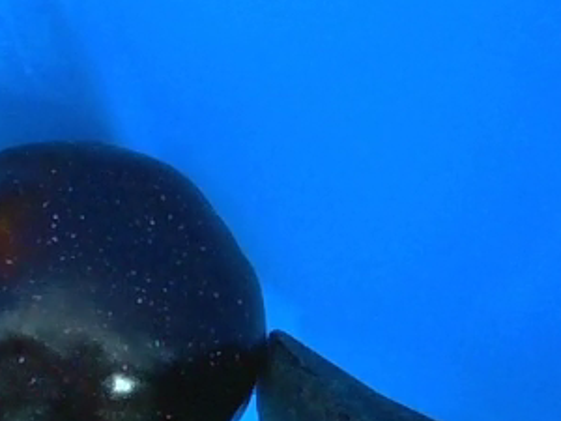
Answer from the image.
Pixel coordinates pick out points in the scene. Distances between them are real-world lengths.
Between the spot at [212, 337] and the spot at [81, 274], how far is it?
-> 0.9 inches.
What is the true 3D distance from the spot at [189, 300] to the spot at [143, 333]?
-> 0.4 inches.
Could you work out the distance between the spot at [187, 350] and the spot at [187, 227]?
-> 0.8 inches.
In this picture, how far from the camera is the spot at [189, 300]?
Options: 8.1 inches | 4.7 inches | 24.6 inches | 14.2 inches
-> 4.7 inches
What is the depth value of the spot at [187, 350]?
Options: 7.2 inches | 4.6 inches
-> 4.6 inches
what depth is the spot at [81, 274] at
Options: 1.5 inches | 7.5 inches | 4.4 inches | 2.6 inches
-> 4.4 inches
